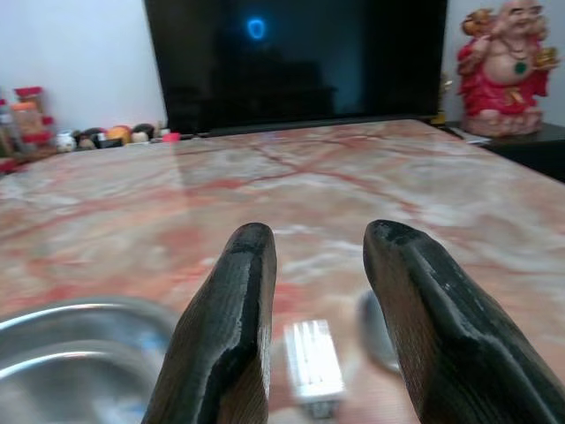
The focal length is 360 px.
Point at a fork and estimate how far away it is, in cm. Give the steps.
Position in the image: (309, 368)
Edge pixels: (289, 375), (339, 365)
Apparent size = sqrt((339 - 289)**2 + (375 - 365)**2) = 51 px
Physical size ~ 2.7 cm
Depth = focal length * physical size / apparent size = 360 * 2.7 / 51 = 19.1 cm
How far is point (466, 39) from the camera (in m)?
1.231
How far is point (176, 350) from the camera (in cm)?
6.0
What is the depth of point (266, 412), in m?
0.071
